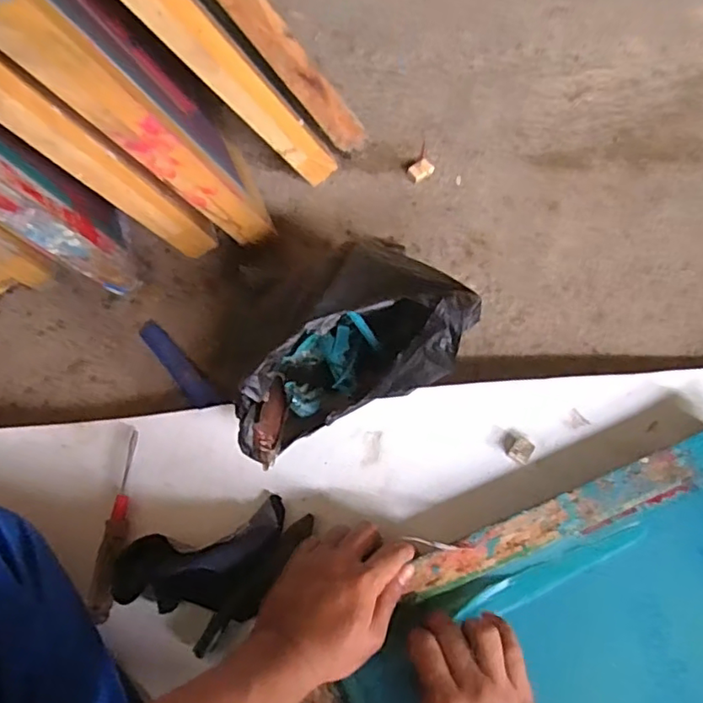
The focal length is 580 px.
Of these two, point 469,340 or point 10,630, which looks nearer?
point 10,630

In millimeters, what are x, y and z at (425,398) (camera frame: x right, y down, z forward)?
(73, 46, 567)

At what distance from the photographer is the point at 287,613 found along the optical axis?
47.1 cm

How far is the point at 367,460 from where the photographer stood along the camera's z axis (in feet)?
1.827

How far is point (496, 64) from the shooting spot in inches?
30.18

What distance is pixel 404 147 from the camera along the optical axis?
0.708 m

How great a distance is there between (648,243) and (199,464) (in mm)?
546

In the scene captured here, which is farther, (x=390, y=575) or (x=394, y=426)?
(x=394, y=426)

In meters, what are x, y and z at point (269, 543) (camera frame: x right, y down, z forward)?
(-0.075, 0.174, 0.523)

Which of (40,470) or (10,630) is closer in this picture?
(10,630)

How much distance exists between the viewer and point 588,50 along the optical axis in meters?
0.765

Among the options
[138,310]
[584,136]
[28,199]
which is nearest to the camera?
[28,199]

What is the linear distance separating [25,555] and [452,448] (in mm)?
372

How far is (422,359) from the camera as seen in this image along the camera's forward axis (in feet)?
1.501

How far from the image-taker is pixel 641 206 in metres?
0.671

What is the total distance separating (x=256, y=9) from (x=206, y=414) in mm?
366

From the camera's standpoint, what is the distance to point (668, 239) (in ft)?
2.144

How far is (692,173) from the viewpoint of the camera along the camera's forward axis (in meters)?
0.685

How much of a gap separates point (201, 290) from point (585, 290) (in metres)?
0.433

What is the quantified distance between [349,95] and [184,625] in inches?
25.32

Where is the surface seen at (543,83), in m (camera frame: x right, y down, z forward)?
(0.249, -0.347, 0.747)

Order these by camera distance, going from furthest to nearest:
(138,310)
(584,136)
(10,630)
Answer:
1. (584,136)
2. (138,310)
3. (10,630)

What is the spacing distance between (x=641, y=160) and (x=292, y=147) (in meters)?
0.419
